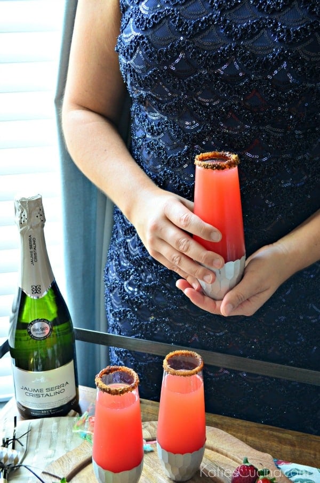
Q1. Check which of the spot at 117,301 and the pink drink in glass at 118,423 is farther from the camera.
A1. the spot at 117,301

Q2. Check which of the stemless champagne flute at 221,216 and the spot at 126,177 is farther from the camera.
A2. the spot at 126,177

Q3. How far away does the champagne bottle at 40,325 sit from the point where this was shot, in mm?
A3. about 1120 millimetres

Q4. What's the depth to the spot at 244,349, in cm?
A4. about 119.2 centimetres

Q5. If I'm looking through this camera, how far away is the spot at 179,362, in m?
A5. about 0.995 metres

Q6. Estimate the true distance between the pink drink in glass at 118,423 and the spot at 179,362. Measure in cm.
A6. about 10.5 centimetres

